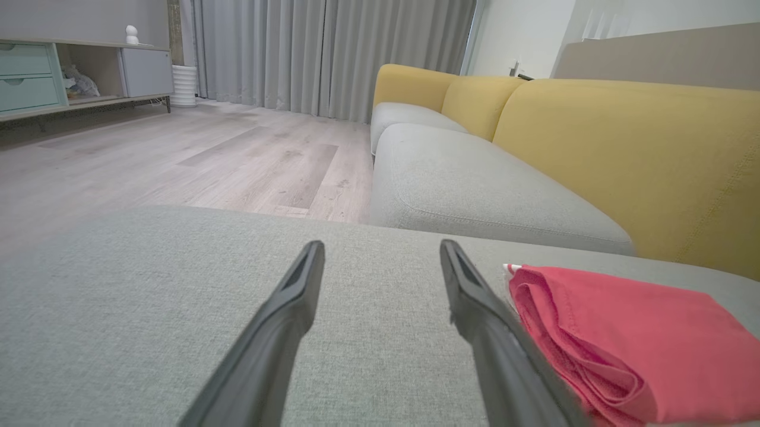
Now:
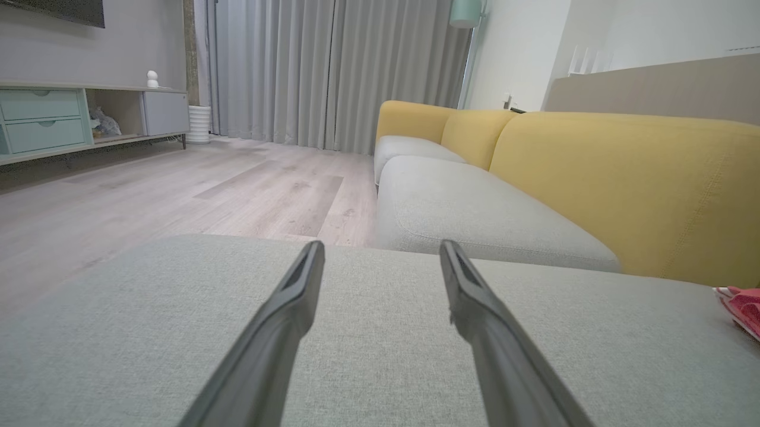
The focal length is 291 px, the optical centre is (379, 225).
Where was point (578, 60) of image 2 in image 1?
[593, 24]
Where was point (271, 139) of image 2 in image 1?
[261, 103]
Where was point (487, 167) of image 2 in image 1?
[490, 138]
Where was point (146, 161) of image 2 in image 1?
[128, 125]
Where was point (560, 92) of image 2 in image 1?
[572, 58]
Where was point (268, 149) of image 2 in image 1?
[259, 114]
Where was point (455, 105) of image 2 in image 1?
[457, 71]
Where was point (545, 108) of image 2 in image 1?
[555, 75]
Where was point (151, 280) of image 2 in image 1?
[93, 264]
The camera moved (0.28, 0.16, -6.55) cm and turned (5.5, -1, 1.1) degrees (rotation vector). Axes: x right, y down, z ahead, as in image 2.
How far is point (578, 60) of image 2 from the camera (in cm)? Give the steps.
Same point in image 1: (593, 24)
Lens distortion: too large to triangulate
Estimated depth ≈ 157.6 cm
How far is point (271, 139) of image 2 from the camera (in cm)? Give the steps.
Same point in image 1: (261, 103)
Lens distortion: small
Corrected for the turn = (261, 103) rotated by (-5.5, 1, -1.1) degrees = (269, 137)
Disparity in x = 269 - 271 = -2 px, too small to triangulate
Estimated depth ≈ 355.3 cm
